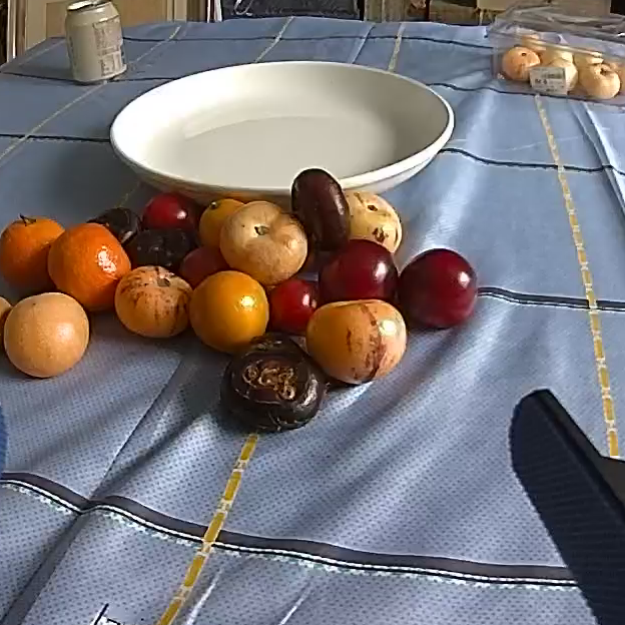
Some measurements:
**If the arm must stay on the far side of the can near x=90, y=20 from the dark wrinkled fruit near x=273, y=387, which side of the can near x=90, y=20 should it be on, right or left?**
left

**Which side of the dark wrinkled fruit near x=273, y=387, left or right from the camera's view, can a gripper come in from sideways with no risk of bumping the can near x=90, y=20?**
right

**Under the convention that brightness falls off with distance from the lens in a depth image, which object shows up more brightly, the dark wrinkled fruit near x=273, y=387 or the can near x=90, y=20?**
the dark wrinkled fruit

